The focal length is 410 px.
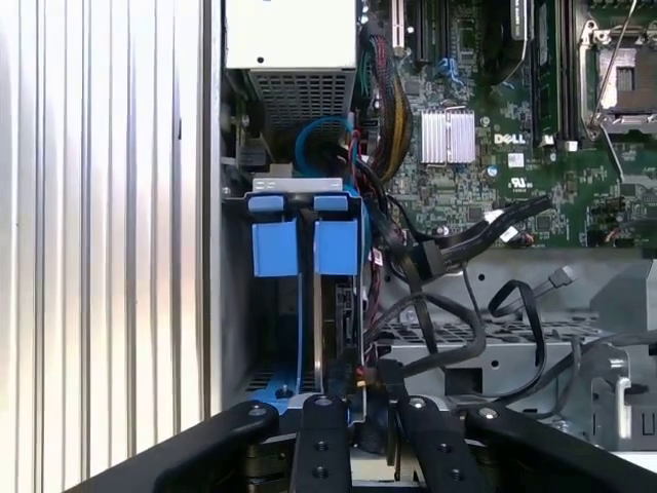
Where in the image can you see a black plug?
(361, 379)

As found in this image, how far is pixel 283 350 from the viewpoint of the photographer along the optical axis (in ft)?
1.072

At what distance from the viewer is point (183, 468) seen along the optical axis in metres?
0.083

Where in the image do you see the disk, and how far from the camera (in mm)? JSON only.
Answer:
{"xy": [338, 248], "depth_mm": 198}

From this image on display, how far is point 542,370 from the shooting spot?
0.807 ft

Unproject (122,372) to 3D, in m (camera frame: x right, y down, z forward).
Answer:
(-0.179, 0.105, 0.348)

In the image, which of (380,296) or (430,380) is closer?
(430,380)

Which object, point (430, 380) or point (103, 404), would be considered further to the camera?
point (103, 404)

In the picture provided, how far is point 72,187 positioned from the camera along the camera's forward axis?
13.67 inches

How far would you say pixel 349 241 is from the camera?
0.199 metres

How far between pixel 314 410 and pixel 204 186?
121 millimetres

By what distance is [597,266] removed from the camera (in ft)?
1.131

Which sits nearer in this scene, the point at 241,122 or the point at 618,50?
the point at 241,122

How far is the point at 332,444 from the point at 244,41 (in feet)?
0.584

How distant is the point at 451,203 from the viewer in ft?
1.100

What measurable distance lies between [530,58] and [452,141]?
9.6 centimetres

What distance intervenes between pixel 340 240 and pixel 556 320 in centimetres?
24.3

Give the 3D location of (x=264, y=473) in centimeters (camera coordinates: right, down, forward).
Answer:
(-1.6, 5.6, 10.1)

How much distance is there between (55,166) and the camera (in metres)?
0.347
